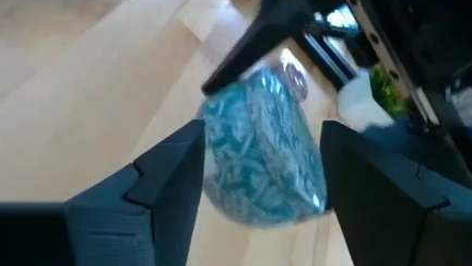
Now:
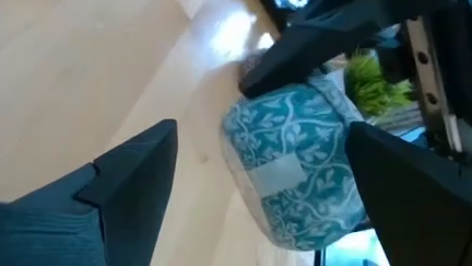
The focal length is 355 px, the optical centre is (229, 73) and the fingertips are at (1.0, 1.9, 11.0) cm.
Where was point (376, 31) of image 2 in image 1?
[311, 20]
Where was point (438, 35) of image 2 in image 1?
[380, 14]
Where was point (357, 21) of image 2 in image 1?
[289, 13]
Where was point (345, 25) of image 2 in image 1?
[280, 19]
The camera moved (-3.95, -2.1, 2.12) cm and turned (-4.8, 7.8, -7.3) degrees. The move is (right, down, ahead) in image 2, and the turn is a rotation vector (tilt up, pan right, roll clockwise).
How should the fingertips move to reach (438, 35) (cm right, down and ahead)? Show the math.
Same point in image 1: (380, 14)
Lens distortion: small
Without the rotation = (380, 14) rotated by (4.8, -7.8, 7.3) degrees = (335, 3)
Disparity in x = 335 - 438 = -103 px
Pixels from centre = 335 - 229 = 106 px
Depth = (focal length * move right - pixels from centre * move ahead) / disparity = (355 * (-3.95) - 106 * 2.12) / (-103) = (-1402.25 - 224.72) / (-103) = -1626.97 / (-103) = 15.8 cm
Right of the camera = (x - centre x) * depth / focal length = (438 - 229) * 15.8 / 355 = 9.3 cm
Down from the camera = (y - centre y) * depth / focal length = (35 - 73) * 15.8 / 355 = -1.7 cm
Offset = (right, down, depth) - fingertips = (9.3, -1.7, 15.8) - (1.0, 1.9, 11.0) = (8.3, -3.6, 4.8) cm
Between the fingers? no
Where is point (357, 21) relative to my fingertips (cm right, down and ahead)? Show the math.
Same point in image 1: (289, 13)
Lens distortion: small
Without the rotation = (289, 13) rotated by (4.8, -7.8, 7.3) degrees = (250, -12)
Disparity in x = 250 - 357 = -107 px
Pixels from centre = 250 - 229 = 21 px
Depth = (focal length * move right - pixels from centre * move ahead) / disparity = (355 * (-3.95) - 21 * 2.12) / (-107) = (-1402.25 - 44.52) / (-107) = -1446.77 / (-107) = 13.5 cm
Right of the camera = (x - centre x) * depth / focal length = (357 - 229) * 13.5 / 355 = 4.9 cm
Down from the camera = (y - centre y) * depth / focal length = (21 - 73) * 13.5 / 355 = -2.0 cm
Offset = (right, down, depth) - fingertips = (4.9, -2.0, 13.5) - (1.0, 1.9, 11.0) = (3.9, -3.9, 2.5) cm
Between the fingers? no
